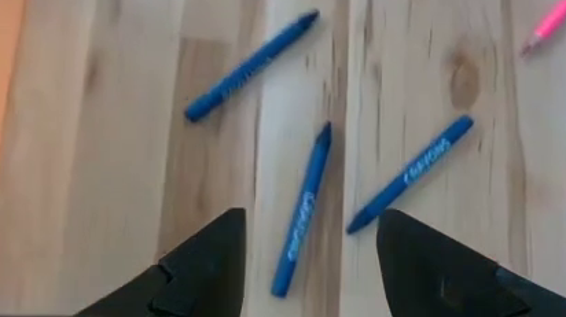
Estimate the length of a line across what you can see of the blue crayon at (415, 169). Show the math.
Real span ≈ 8.8 cm
Edge pixels: (348, 233), (471, 118)
Span in the image = √((471 - 348)² + (233 - 118)²) = 168 px
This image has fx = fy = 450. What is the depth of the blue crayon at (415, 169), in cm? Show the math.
Distance from the camera = focal length × real span / span in the image = 450 × 8.8 / 168 = 23.6 cm
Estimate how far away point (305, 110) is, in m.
0.229
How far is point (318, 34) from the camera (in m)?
0.237
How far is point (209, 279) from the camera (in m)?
0.069
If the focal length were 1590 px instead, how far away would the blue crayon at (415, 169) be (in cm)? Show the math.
Distance from the camera = focal length × real span / span in the image = 1590 × 8.8 / 168 = 83.3 cm
